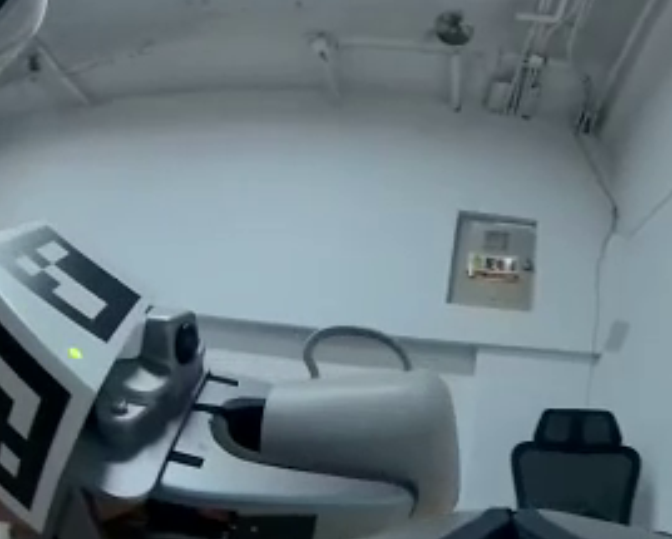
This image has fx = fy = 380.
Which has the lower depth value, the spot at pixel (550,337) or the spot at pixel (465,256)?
The spot at pixel (550,337) is nearer.
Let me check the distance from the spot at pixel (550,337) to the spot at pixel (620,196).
0.93 m
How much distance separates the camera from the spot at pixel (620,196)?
Maybe 1.72 m.
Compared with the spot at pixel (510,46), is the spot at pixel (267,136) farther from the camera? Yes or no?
Yes
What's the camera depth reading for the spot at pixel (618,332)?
Roughly 1.53 m from the viewpoint.
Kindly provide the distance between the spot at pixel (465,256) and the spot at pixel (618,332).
That's roughly 0.93 m.
